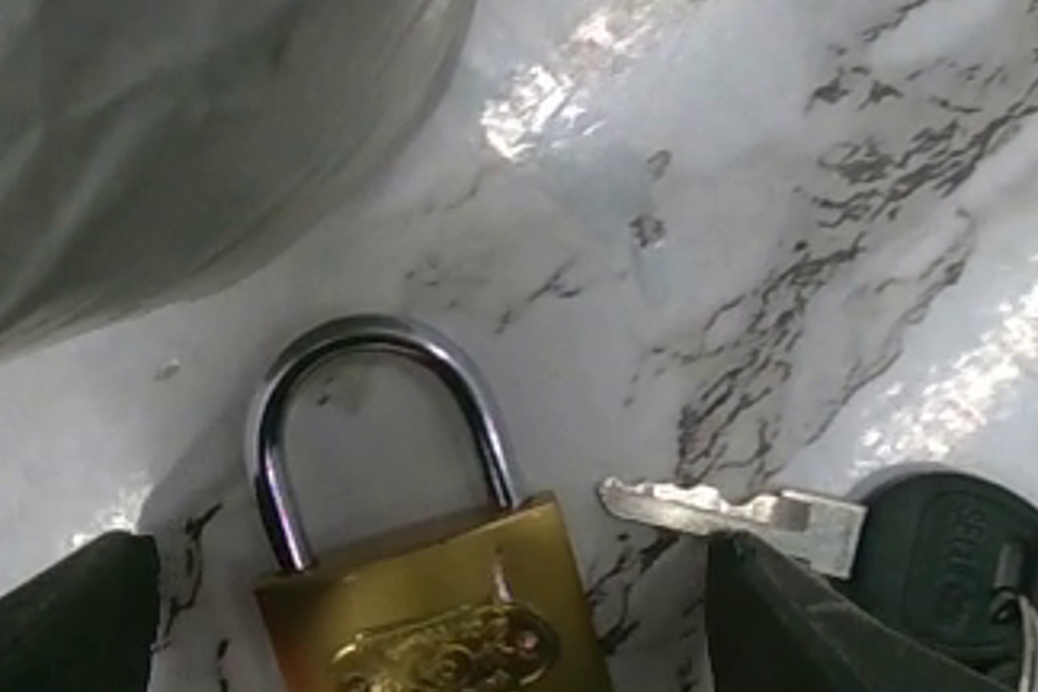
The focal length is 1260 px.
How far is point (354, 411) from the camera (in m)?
0.152
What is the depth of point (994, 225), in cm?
15.0
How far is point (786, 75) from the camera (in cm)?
14.7
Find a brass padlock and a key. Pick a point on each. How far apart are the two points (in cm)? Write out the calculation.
Brass padlock: pixel (434, 651), depth ≈ 14.4 cm
Key: pixel (812, 527), depth ≈ 15.1 cm
Difference in the image plane ≈ 4.7 cm
Depth difference = 15.1 - 14.4 = 0.7 cm
Total distance = √(difference in the image plane² + depth difference²) = √(4.7² + 0.7²) = 4.8 cm
